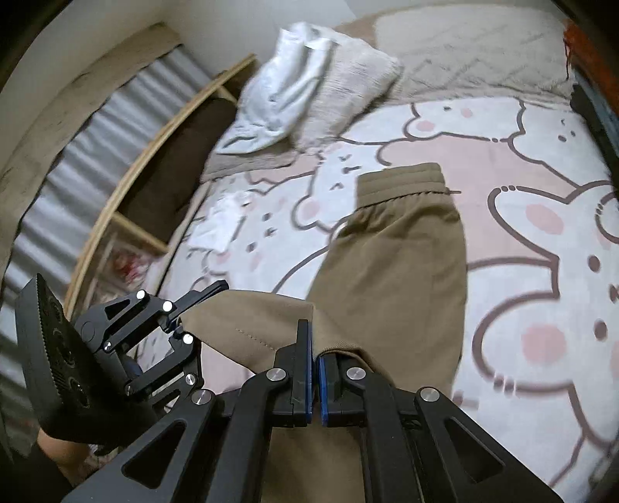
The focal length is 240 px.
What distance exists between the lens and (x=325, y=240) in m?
0.374

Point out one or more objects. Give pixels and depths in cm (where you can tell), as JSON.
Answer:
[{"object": "bunny sheet", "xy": [534, 240]}, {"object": "khaki pants", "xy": [395, 271], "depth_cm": 25.1}]

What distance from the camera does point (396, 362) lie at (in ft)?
0.681

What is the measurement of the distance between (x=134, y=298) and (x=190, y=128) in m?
0.828

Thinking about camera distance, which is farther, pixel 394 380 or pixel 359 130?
pixel 359 130

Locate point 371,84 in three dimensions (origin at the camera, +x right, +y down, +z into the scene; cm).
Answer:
(13.8, -41.6, 42.6)

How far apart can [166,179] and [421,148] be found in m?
0.755

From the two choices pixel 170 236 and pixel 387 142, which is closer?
pixel 387 142

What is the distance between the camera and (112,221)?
516 millimetres

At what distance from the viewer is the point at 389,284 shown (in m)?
0.250

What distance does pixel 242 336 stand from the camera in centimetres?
12.1

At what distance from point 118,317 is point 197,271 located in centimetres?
46.4

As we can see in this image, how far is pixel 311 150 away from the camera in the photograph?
53.9 centimetres

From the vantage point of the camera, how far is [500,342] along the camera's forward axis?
165 millimetres

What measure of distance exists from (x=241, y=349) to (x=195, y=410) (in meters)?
0.061

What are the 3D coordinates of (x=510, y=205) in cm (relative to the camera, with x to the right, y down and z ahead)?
(24.7, -7.4, 21.4)

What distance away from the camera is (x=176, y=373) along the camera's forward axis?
11.8 cm

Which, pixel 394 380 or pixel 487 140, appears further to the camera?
pixel 487 140
